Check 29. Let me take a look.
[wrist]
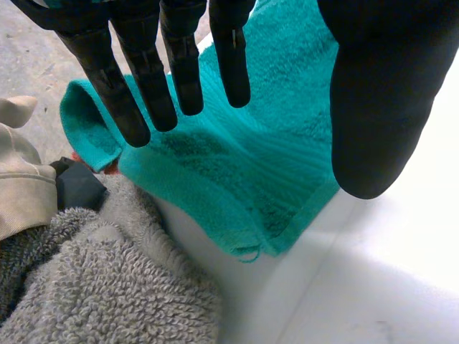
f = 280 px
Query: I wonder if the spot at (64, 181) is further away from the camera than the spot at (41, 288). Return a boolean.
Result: true
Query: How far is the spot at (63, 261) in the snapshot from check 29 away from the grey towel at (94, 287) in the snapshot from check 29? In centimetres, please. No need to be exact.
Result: 2 cm
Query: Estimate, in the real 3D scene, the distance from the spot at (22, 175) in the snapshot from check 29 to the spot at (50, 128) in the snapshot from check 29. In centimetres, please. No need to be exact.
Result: 41 cm
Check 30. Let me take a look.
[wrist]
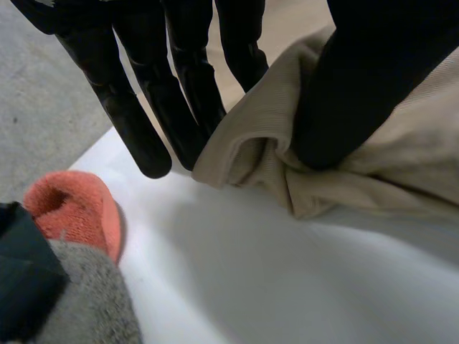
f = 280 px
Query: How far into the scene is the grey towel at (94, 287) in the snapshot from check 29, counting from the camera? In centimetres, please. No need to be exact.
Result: 9 cm
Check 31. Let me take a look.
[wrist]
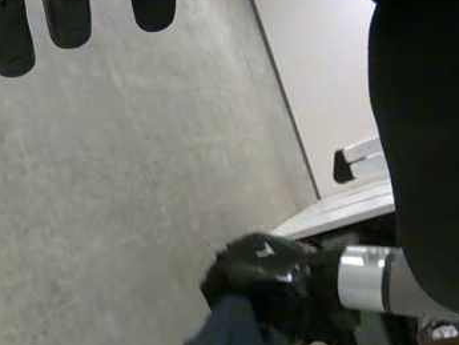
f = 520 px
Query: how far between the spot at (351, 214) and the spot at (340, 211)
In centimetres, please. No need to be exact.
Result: 19 cm
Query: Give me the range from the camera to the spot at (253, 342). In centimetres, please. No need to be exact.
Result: 51 cm
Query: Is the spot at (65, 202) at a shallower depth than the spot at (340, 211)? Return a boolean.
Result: true
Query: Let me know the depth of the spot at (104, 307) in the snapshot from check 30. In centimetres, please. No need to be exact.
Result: 13 cm
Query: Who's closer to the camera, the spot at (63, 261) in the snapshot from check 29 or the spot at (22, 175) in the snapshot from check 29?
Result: the spot at (63, 261) in the snapshot from check 29
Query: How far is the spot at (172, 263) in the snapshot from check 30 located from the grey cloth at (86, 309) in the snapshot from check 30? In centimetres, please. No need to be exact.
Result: 4 cm
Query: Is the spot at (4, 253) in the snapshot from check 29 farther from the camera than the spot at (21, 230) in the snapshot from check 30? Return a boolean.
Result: false
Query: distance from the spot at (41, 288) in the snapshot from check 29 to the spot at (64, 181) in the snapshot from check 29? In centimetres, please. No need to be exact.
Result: 13 cm
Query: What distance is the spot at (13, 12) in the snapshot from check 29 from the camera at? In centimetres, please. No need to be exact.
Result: 46 cm
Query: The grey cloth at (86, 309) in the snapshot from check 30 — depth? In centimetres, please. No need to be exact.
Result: 13 cm
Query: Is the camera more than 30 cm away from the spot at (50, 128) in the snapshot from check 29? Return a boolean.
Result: true
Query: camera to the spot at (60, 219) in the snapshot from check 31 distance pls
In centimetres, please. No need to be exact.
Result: 96 cm
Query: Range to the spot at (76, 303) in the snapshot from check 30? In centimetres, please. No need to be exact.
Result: 13 cm
